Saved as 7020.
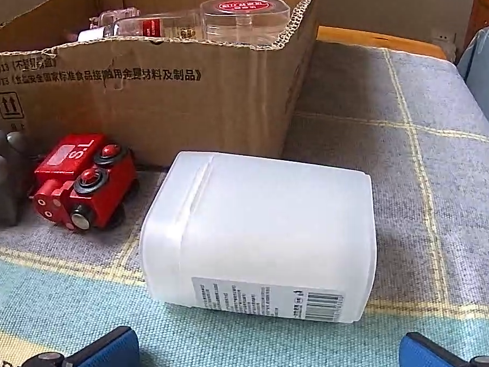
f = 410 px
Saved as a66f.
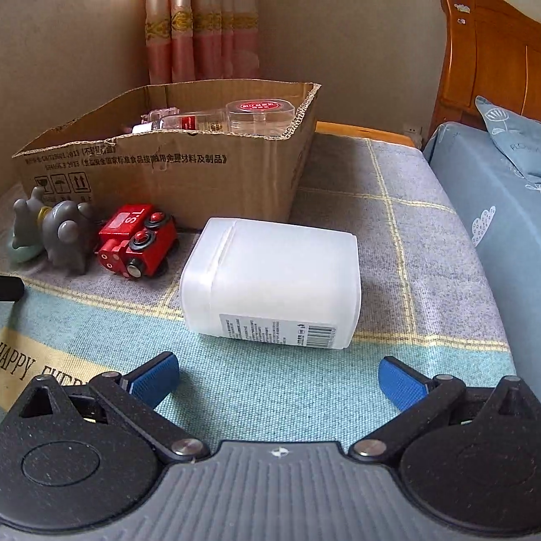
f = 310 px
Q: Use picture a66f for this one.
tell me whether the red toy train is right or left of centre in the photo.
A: left
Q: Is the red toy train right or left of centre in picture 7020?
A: left
